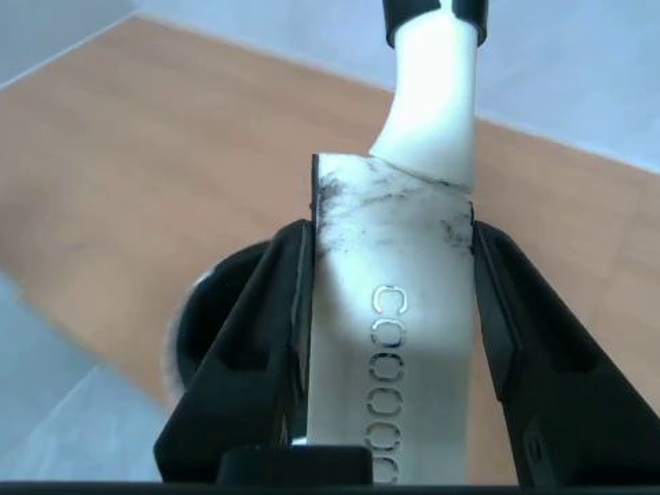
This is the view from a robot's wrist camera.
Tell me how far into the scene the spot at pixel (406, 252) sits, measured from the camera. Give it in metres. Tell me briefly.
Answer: Somewhere near 0.133 m.
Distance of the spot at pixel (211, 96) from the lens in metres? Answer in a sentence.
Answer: It's roughly 0.854 m from the lens.
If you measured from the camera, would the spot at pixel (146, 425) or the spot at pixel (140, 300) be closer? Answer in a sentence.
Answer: That's the spot at pixel (140, 300).
